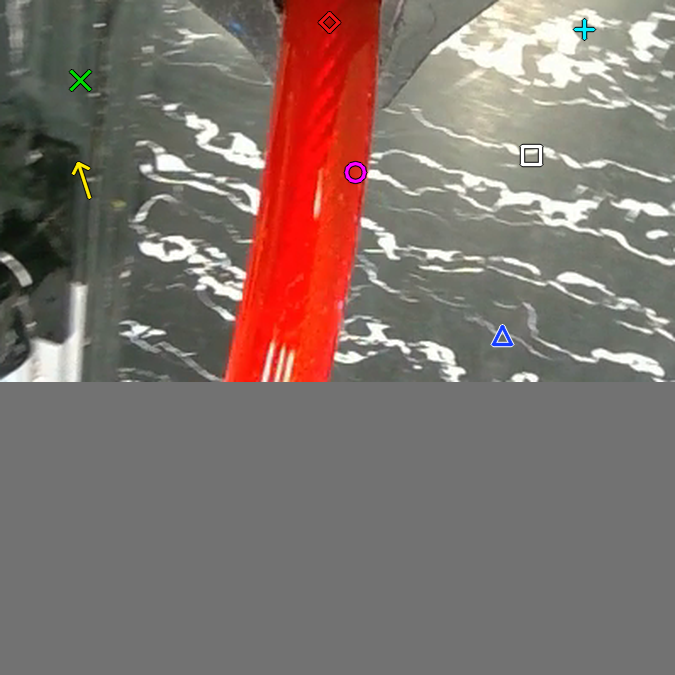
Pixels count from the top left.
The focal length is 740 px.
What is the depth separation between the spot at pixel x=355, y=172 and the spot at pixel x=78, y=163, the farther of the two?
Compared with the spot at pixel x=355, y=172, the spot at pixel x=78, y=163 is farther from the lens by 0.481 m.
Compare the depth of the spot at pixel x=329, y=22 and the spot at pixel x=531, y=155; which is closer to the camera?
Of the spot at pixel x=531, y=155 and the spot at pixel x=329, y=22, the one nearer the lens is the spot at pixel x=329, y=22.
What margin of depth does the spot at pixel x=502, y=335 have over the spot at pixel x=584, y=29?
Relative to the camera, the spot at pixel x=502, y=335 is deeper than the spot at pixel x=584, y=29 by 0.114 m.
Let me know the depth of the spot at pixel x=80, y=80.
The spot at pixel x=80, y=80 appears at a camera distance of 0.538 m.
